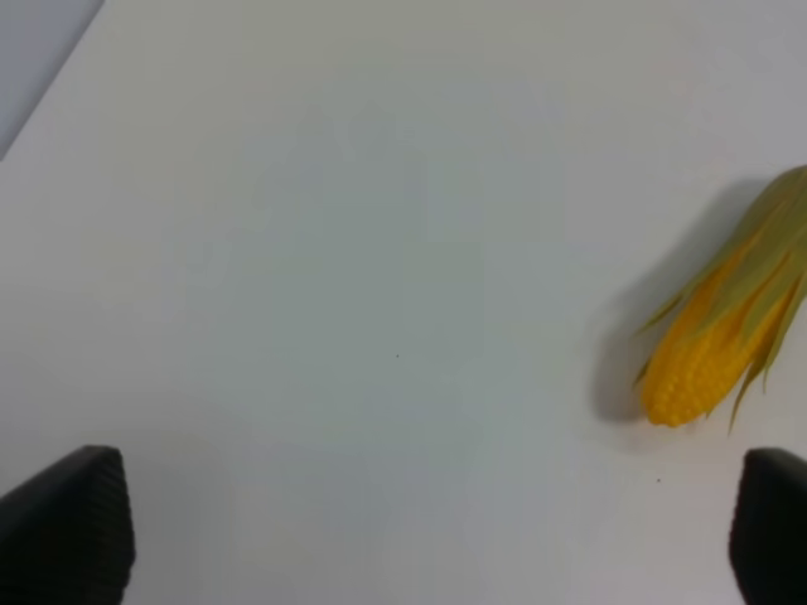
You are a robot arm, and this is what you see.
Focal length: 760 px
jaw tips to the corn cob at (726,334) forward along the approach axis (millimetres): 240
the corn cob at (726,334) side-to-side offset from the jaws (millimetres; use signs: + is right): 153
